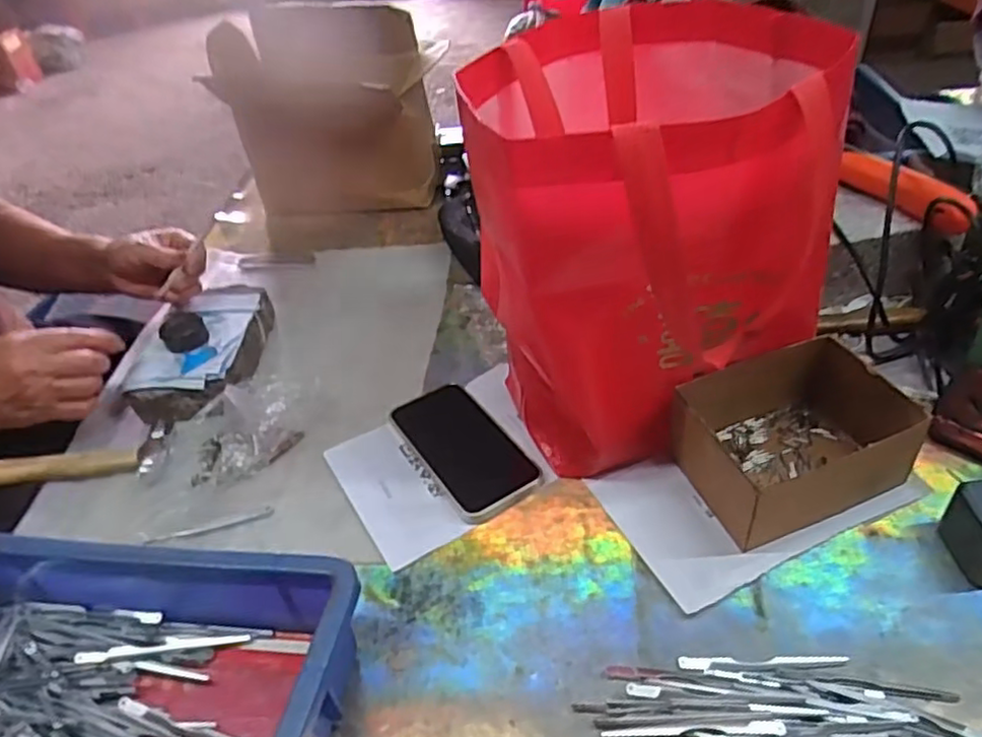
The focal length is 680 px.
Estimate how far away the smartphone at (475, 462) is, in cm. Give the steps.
Edge pixels: (423, 394), (510, 505)
Actual size across the view: about 11.9 cm
Size in pixels = sqrt((510 - 423)^2 + (505 - 394)^2) = 141 px
Distance = focal length * actual size / size in pixels = 680 * 11.9 / 141 = 57.4 cm
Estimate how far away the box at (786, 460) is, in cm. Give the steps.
Edge pixels: (697, 494), (916, 402)
Actual size across the view: about 18.4 cm
Size in pixels = sqrt((916 - 697)^2 + (494 - 402)^2) = 238 px
Distance = focal length * actual size / size in pixels = 680 * 18.4 / 238 = 52.6 cm
